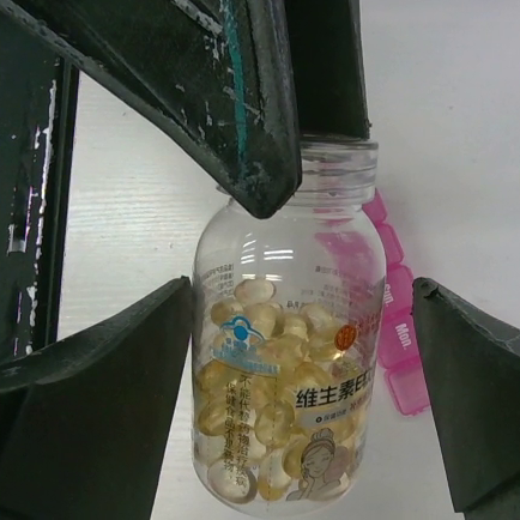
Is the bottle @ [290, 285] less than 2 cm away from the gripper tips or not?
No

